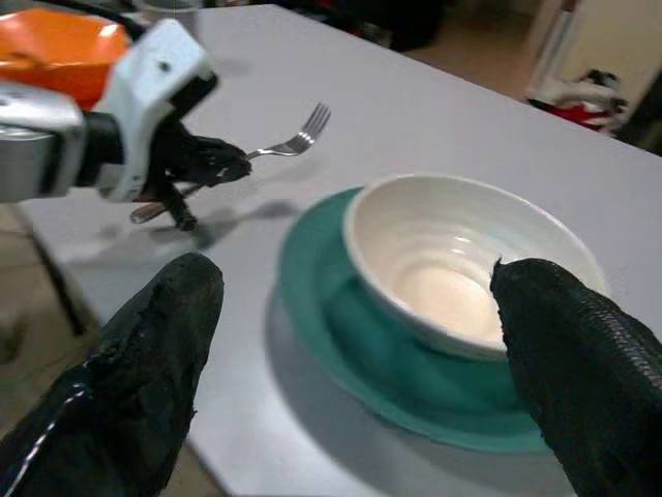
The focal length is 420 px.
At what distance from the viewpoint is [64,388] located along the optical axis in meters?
0.057

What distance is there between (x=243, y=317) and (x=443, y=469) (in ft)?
0.472

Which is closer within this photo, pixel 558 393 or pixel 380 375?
pixel 558 393

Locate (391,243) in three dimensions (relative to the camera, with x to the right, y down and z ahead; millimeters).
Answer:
(44, 0, 290)

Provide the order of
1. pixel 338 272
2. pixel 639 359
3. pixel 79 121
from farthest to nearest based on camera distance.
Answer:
pixel 338 272
pixel 79 121
pixel 639 359

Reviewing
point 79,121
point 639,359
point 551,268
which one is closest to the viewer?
point 639,359

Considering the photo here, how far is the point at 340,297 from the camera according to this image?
0.278 m

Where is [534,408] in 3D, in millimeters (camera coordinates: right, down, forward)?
(41, 32, 82)

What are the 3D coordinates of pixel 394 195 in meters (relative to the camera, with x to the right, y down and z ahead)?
(0.047, -0.034, 0.294)

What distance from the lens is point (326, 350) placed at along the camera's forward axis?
22.8 centimetres

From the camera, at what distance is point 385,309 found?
0.744ft

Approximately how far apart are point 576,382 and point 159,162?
0.255 m

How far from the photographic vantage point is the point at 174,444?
2.85 inches

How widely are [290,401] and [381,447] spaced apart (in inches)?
2.12

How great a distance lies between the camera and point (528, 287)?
8.4 cm

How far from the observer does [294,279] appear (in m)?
0.265

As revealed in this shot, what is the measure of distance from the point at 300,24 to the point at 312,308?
31.92 inches

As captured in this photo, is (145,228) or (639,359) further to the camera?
(145,228)

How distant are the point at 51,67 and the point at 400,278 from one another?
39.3 cm

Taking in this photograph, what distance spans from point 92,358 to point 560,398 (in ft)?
0.251

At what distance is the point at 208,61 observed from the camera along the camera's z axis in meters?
0.230

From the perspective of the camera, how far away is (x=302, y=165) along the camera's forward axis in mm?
425

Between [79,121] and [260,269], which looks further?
[260,269]
